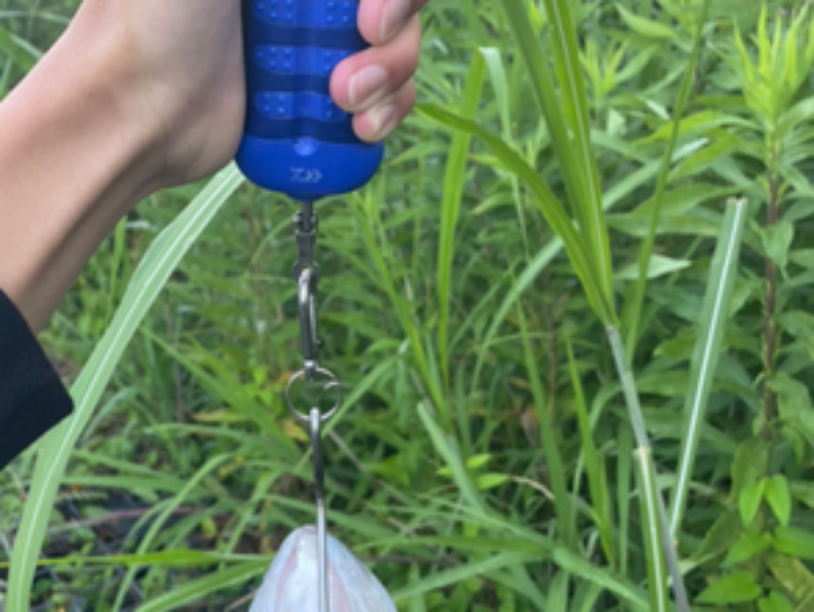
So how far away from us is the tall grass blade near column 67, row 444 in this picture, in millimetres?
543mm.
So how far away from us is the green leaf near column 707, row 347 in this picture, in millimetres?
573mm.
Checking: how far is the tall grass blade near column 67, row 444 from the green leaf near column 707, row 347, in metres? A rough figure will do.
0.29m.
